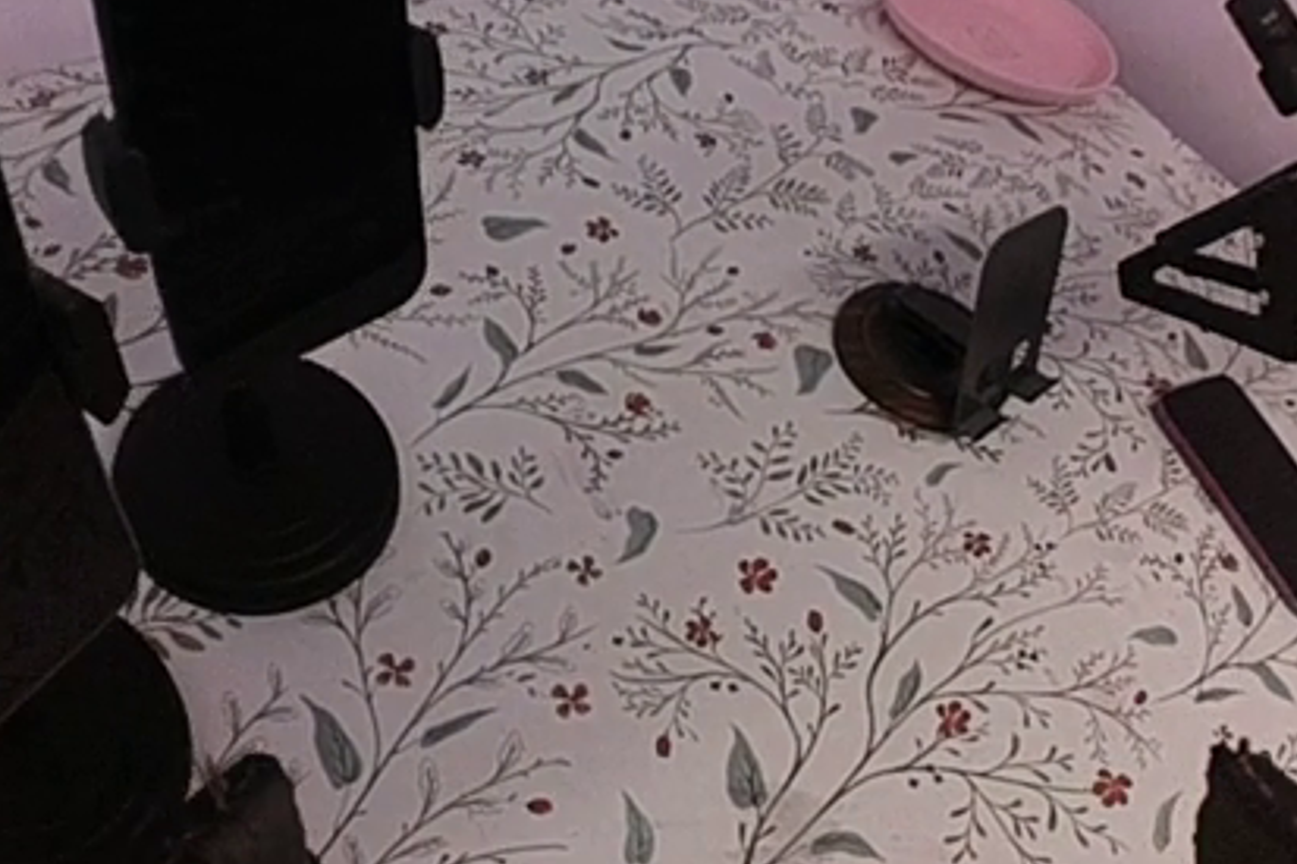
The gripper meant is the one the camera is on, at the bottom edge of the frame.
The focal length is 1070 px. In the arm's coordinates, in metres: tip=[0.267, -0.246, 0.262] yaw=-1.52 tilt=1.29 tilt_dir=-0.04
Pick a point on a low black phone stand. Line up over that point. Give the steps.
Low black phone stand: at (978, 362)
Going straight down, the gripper lands: below the picture
Gap right in the picture ≈ 0.166 m
Gap up in the picture ≈ 0.289 m
Picture right, in the arm's axes = (cos(yaw), sin(yaw)) = (cos(-1.52), sin(-1.52)) = (0.051, -0.999)
Picture up, in the arm's axes = (-sin(yaw), cos(yaw)) = (0.999, 0.051)
Move = gap right × picture right + gap up × picture up = 0.166 × (0.051, -0.999) + 0.289 × (0.999, 0.051) = (0.297, -0.151) m
Target = tip + move = (0.267, -0.246) + (0.297, -0.151) = (0.564, -0.397) m
Length of the move = √(0.297² + (-0.151)²) = 0.333 m
Lined up before moving (within 0.02 m)? 0.333 ≥ 0.02, so no
